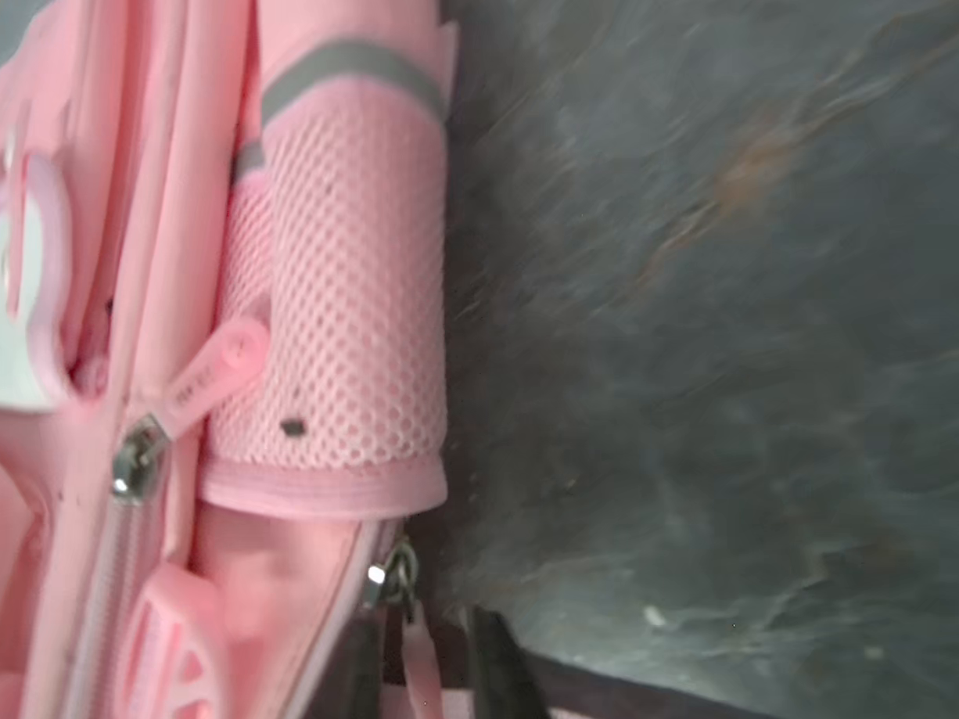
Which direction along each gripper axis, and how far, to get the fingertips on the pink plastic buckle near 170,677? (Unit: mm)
left: 49, down: 15, forward: 3
